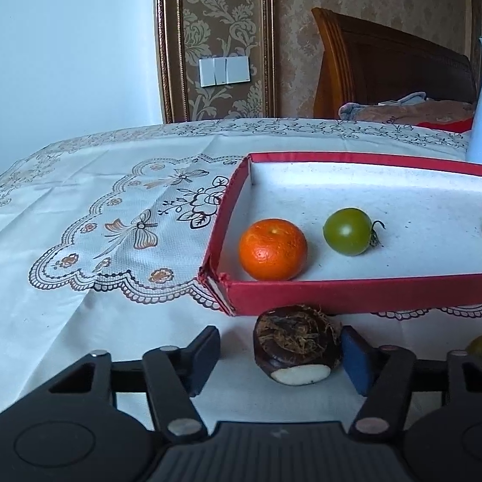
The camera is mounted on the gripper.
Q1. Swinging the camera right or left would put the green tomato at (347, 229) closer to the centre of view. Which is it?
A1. Right.

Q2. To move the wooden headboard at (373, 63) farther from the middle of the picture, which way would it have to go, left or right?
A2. Right.

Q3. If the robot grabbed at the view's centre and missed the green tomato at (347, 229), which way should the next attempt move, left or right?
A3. Right.

